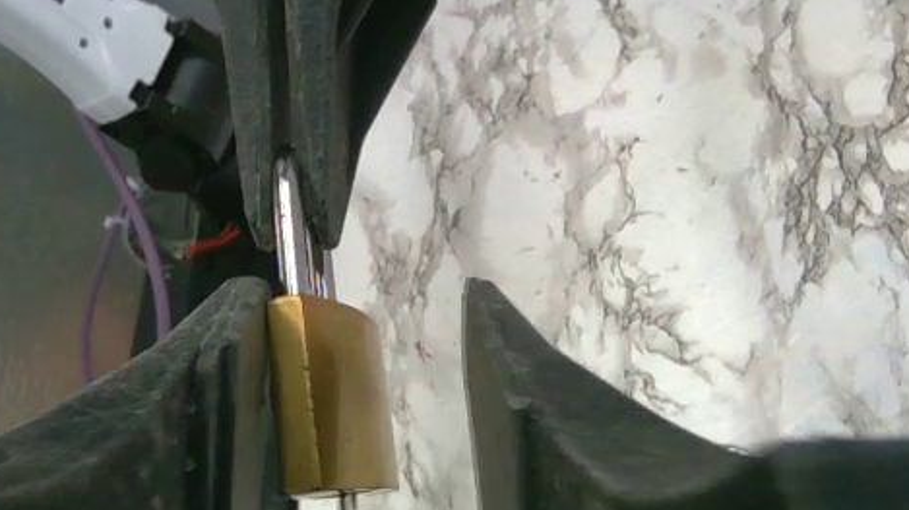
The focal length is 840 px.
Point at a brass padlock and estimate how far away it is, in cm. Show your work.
Position in the image: (326, 338)
Opposite edges: (322, 298), (342, 491)
Size in pixels = sqrt((342 - 322)^2 + (491 - 298)^2) = 194 px
Actual size ≈ 3.1 cm
Depth = focal length * actual size / size in pixels = 840 * 3.1 / 194 = 13.4 cm
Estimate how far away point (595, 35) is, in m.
0.577
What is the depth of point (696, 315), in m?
0.454
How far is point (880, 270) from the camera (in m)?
0.432
